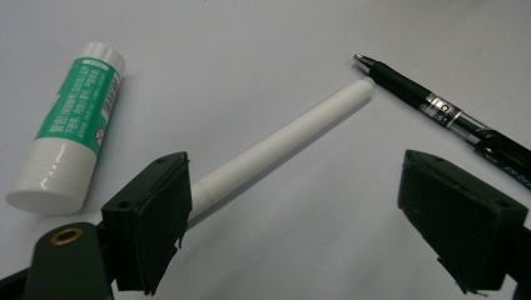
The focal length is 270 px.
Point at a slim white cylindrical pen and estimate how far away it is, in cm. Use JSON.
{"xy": [288, 134], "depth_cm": 14.1}
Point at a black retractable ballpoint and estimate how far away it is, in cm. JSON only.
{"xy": [438, 109], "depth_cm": 15.5}
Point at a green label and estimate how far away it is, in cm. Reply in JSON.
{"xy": [68, 130], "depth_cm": 12.1}
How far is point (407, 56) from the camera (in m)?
0.194
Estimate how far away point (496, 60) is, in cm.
19.4
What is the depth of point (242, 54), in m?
0.192
